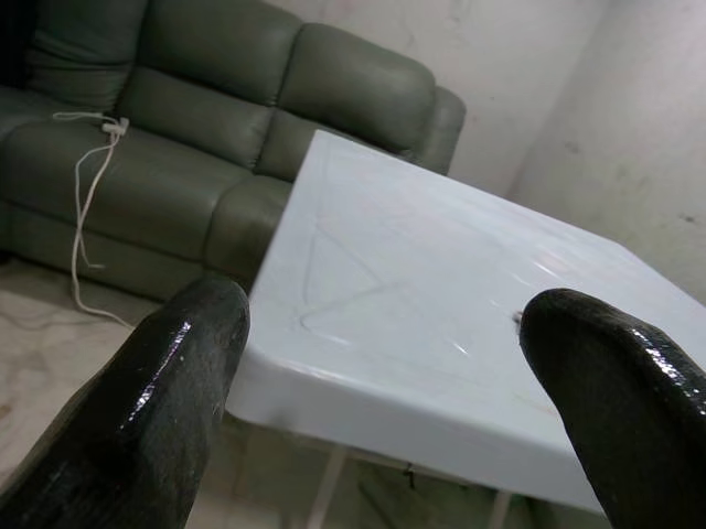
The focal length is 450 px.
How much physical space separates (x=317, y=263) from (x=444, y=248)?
0.206 meters

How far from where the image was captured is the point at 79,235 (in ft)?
3.487

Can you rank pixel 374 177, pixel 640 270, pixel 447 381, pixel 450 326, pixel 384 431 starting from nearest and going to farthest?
1. pixel 384 431
2. pixel 447 381
3. pixel 450 326
4. pixel 374 177
5. pixel 640 270

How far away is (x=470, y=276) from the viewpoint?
46.0cm

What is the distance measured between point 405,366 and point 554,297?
7.38 inches

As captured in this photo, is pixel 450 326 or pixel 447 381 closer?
pixel 447 381

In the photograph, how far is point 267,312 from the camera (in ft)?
0.868

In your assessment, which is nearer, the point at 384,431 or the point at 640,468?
the point at 640,468

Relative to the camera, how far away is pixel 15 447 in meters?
0.811

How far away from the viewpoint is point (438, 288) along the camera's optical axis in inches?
15.76

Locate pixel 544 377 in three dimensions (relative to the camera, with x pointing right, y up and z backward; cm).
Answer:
(3.9, -2.4, -9.5)

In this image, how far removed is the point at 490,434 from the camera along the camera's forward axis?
24.1 cm

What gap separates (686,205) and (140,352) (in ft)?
4.175

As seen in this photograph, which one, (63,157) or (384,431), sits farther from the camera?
(63,157)

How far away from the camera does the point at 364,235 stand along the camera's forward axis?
45.2 centimetres

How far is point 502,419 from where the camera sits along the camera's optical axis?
0.838 feet

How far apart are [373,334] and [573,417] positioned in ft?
0.688

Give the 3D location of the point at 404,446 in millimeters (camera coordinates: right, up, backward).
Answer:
(23, -96, -234)

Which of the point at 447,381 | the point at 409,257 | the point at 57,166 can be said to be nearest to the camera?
the point at 447,381

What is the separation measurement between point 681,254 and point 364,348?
1.044m

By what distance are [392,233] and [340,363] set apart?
0.863 feet

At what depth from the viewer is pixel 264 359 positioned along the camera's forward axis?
22.2cm

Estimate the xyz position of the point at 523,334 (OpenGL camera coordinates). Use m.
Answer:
(0.037, -0.016, -0.103)
